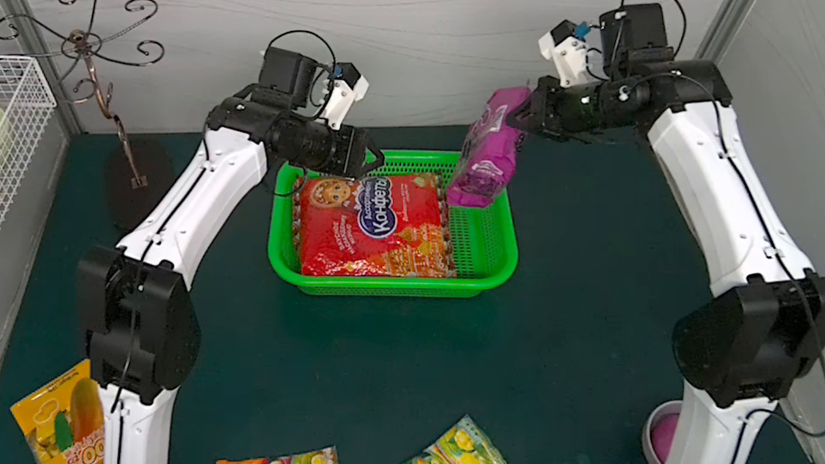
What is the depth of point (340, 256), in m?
0.941
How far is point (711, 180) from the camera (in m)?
0.549
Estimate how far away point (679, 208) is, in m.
1.127
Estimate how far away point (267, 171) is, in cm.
68.0
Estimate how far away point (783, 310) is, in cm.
55.0
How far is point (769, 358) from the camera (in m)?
0.534
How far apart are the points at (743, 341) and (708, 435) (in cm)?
13.2
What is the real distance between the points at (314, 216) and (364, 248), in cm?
9.8
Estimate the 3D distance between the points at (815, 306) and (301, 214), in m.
0.684
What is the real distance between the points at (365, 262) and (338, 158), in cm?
20.6
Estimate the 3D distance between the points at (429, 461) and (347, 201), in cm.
39.6
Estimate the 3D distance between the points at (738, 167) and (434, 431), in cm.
51.3
